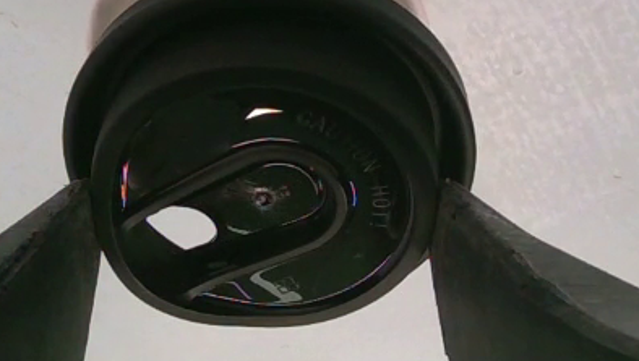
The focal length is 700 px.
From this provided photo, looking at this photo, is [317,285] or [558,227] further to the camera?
[558,227]

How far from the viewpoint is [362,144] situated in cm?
13.8

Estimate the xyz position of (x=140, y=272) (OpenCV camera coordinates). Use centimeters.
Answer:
(-3.9, 2.0, 15.2)

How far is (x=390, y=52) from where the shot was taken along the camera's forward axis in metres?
0.139

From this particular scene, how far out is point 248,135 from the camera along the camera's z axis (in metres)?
0.136

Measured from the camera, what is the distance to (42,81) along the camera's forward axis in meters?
0.281

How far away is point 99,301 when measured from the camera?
34.5 centimetres

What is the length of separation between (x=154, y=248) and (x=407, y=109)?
6.2 cm

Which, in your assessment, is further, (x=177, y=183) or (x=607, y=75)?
(x=607, y=75)

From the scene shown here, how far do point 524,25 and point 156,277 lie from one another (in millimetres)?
176

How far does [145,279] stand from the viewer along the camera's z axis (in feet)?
0.501

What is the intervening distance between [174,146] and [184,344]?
24.1 cm

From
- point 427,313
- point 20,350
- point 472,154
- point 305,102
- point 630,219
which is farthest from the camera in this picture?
point 427,313

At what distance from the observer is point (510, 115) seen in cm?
28.3

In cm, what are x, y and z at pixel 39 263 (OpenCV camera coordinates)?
(-4.4, 1.3, 10.8)

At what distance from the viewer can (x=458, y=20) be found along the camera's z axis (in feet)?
0.859

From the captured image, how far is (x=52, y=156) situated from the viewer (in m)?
0.300

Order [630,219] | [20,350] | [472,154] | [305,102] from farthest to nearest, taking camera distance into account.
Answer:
[630,219]
[472,154]
[305,102]
[20,350]

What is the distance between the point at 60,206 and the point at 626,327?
9.3cm

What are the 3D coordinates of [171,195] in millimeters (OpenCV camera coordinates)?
(-31, 3, 142)

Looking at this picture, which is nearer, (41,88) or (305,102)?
(305,102)

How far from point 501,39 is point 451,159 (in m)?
0.131
